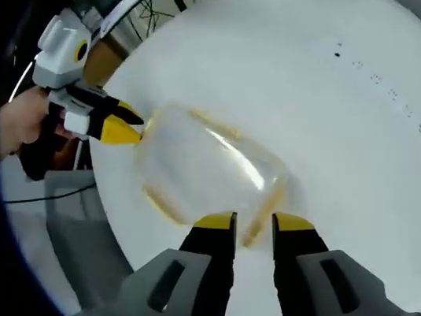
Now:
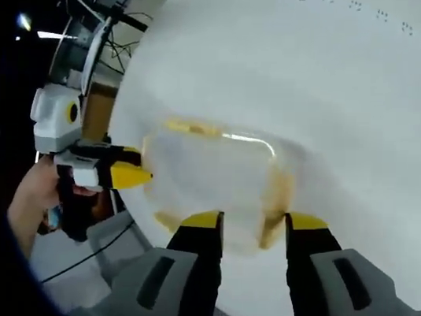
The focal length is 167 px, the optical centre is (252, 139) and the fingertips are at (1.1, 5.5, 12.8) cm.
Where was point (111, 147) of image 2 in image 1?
[107, 98]
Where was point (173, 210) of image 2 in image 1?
[160, 187]
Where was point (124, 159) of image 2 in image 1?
[119, 115]
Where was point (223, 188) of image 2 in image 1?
[216, 185]
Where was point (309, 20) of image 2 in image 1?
[334, 76]
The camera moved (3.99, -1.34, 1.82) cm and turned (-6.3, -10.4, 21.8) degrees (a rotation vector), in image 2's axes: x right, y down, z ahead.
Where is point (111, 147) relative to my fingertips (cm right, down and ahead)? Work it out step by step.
Same point in image 1: (107, 98)
Lens distortion: too large to triangulate
Depth by eye ≈ 17.7 cm
Right of the camera ≈ -20.3 cm
Down from the camera ≈ 1.1 cm
Offset = (right, down, depth) - fingertips = (-20.3, 1.1, 17.7) - (1.1, 5.5, 12.8) = (-21.4, -4.4, 4.9) cm
Would the fingertips close on that exact spot? no
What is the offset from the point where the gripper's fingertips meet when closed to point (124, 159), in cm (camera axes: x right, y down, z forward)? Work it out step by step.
Same point in image 1: (119, 115)
Lens distortion: too large to triangulate
Depth by eye ≈ 18.1 cm
Right of the camera ≈ -17.6 cm
Down from the camera ≈ 2.7 cm
Offset = (right, down, depth) - fingertips = (-17.6, 2.7, 18.1) - (1.1, 5.5, 12.8) = (-18.7, -2.8, 5.3) cm
Would the fingertips close on that exact spot? no
